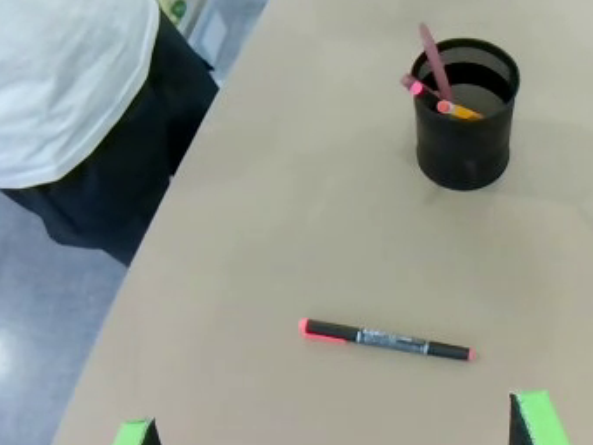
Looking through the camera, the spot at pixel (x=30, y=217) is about 1.874 m away.
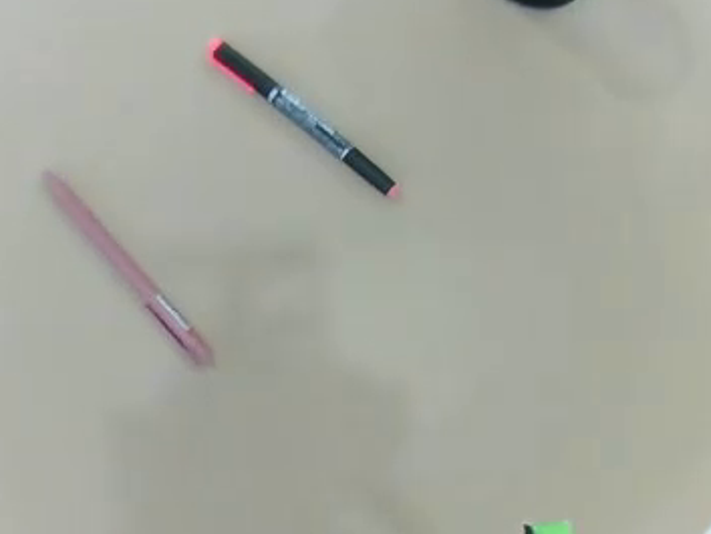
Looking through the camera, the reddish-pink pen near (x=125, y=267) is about 0.398 m away.
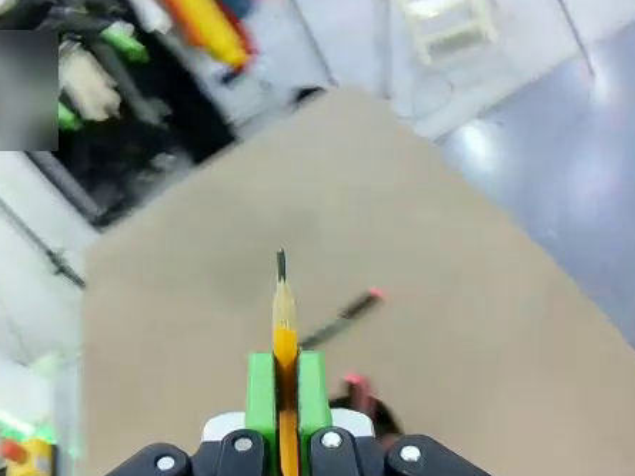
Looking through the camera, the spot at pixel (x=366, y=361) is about 0.516 m away.
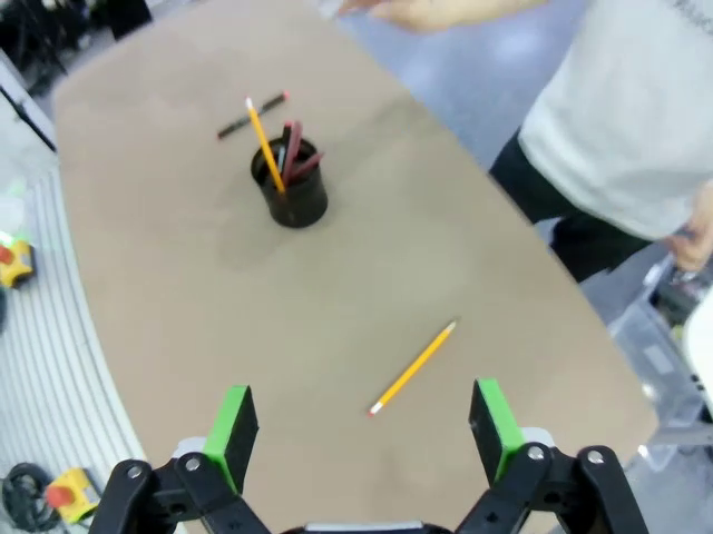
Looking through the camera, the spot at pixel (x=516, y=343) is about 0.471 m away.
